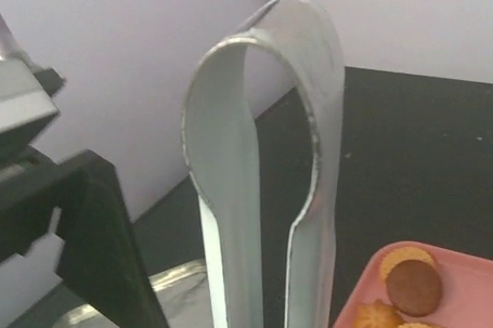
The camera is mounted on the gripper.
**Question:** Between saying the dark brown cookie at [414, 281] is on the photo's right and saying it is on the photo's left, which is accurate, the second or the first?
A. the second
B. the first
**Answer:** B

**Question:** For the longest reach from an image edge to the pink tray at [481, 281], should the arm enter from the left or right edge?
A. left
B. right
**Answer:** A

